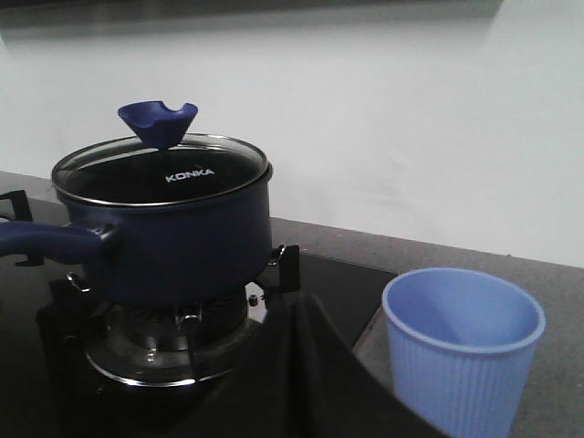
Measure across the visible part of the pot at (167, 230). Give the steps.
True size ≈ 18.8 cm
Opposite edges: (55, 165), (270, 254)
Apparent size = √((270 - 55)² + (254 - 165)²) = 233 px
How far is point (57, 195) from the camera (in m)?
0.327
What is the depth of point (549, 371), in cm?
34.4
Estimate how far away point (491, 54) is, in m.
0.455
